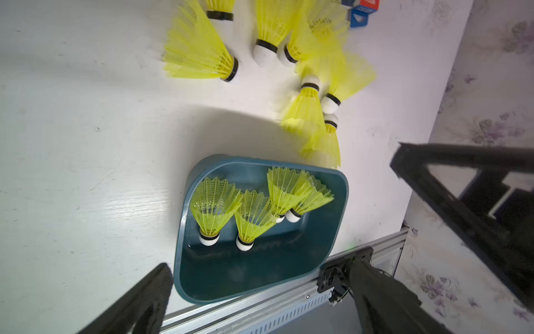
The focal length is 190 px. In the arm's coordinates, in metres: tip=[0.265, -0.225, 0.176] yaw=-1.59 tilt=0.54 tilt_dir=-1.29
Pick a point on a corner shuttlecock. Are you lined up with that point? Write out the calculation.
Corner shuttlecock: pixel (290, 187)
Where the gripper would land: (197, 170)
Gap right in the image: about 0.116 m
Gap up in the image: about -0.033 m
Image right, in the arm's axes = (cos(yaw), sin(yaw)) = (cos(-1.59), sin(-1.59)) = (-0.019, -1.000)
Image up, in the arm's axes = (-sin(yaw), cos(yaw)) = (1.000, -0.019)
Move = gap right * image right + gap up * image up = 0.116 * (-0.019, -1.000) + (-0.033) * (1.000, -0.019) = (-0.035, -0.115) m
Goal = tip + move = (0.265, -0.225) + (-0.035, -0.115) = (0.230, -0.340) m
Distance to move = sqrt((-0.035)^2 + (-0.115)^2) = 0.120 m
Lined up (within 0.02 m)? 0.120 >= 0.02, so no
